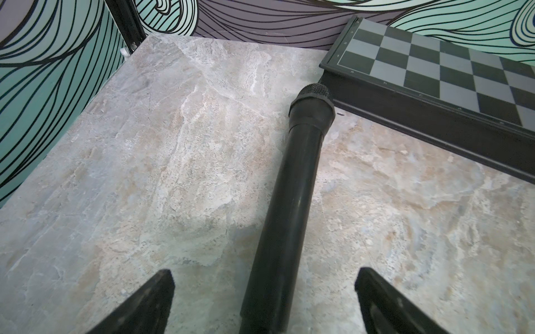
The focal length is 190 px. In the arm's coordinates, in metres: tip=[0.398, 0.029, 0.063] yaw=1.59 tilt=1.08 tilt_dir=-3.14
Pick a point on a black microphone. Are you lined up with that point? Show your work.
Black microphone: pixel (301, 162)
Spot straight below the gripper: (262, 283)
Gap right in the picture ≈ 0.034 m
Gap up in the picture ≈ 0.085 m
Picture right, in the arm's axes = (cos(yaw), sin(yaw)) = (cos(1.59), sin(1.59)) = (-0.019, 1.000)
Picture up, in the arm's axes = (-sin(yaw), cos(yaw)) = (-1.000, -0.019)
Move = gap right × picture right + gap up × picture up = 0.034 × (-0.019, 1.000) + 0.085 × (-1.000, -0.019) = (-0.086, 0.032) m
Goal = tip + move = (0.398, 0.029) + (-0.086, 0.032) = (0.312, 0.061) m
Length of the move = √((-0.086)² + 0.032²) = 0.092 m
Lined up (within 0.02 m)? 0.092 ≥ 0.02, so no
